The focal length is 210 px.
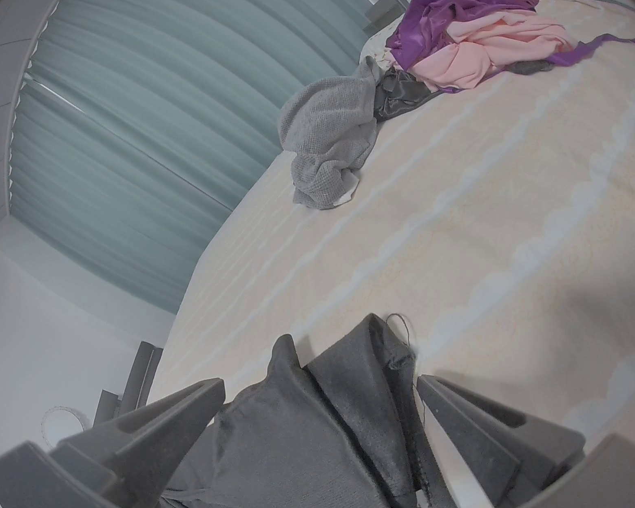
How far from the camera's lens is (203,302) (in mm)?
573

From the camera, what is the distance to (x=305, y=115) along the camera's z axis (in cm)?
26.6

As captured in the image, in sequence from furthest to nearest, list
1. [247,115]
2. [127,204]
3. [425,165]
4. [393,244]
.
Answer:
[127,204], [247,115], [425,165], [393,244]

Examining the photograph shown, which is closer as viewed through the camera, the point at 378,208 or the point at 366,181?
the point at 378,208

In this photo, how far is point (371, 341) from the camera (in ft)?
0.371

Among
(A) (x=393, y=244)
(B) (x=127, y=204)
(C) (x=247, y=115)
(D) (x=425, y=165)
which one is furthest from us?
(B) (x=127, y=204)

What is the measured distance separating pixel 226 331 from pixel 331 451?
0.914ft

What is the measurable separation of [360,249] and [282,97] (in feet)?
4.676

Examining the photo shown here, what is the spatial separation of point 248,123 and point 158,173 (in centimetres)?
77.8

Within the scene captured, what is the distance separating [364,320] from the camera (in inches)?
4.78

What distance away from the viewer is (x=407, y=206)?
0.170 meters

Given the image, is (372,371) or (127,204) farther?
(127,204)

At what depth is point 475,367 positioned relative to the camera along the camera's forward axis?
7.6 cm

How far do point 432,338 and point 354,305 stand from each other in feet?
0.210

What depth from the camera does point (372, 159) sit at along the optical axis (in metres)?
0.260

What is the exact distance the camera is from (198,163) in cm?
133.2

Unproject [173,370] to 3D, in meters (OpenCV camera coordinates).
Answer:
(-0.437, 0.339, 0.496)

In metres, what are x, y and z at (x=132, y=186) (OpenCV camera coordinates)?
(-1.462, -0.571, 1.318)

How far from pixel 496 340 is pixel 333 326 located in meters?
0.110

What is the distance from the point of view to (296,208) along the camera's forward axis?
36.1cm

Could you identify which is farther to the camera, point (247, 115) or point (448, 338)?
point (247, 115)

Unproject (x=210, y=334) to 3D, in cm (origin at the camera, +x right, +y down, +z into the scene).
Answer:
(-21.5, 15.6, 37.4)
